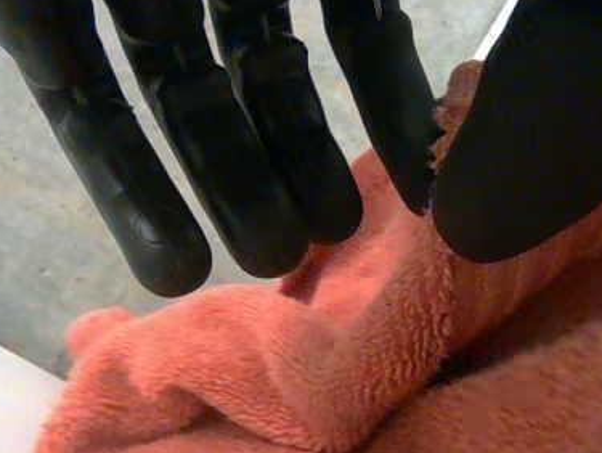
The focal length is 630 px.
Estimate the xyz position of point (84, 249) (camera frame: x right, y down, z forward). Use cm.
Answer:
(-14.7, 1.7, 43.8)

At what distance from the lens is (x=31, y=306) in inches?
16.94

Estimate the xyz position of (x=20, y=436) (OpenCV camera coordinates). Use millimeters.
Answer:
(-139, 104, 310)

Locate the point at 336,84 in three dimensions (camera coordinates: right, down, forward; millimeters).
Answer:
(26, -103, 470)

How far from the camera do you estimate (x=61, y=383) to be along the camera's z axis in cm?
41.1

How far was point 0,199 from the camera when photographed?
1.414 feet

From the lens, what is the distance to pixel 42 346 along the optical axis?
0.430 metres

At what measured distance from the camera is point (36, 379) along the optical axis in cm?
39.3

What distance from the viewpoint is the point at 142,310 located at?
0.441 meters

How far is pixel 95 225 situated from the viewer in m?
0.440

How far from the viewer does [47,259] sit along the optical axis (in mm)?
434

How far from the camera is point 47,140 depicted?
43.7 cm
